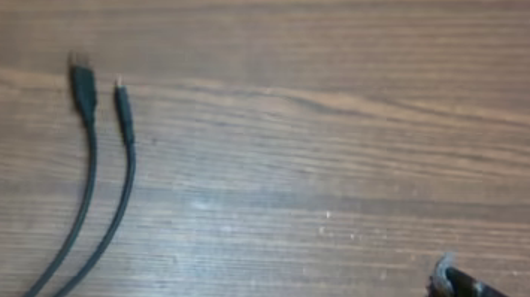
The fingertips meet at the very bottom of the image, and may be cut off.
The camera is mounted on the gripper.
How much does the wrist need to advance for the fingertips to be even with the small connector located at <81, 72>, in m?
about 0.209 metres

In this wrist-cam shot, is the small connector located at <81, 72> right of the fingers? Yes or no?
no

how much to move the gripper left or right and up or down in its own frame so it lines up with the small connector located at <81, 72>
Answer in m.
left by 0.071 metres and down by 0.035 metres

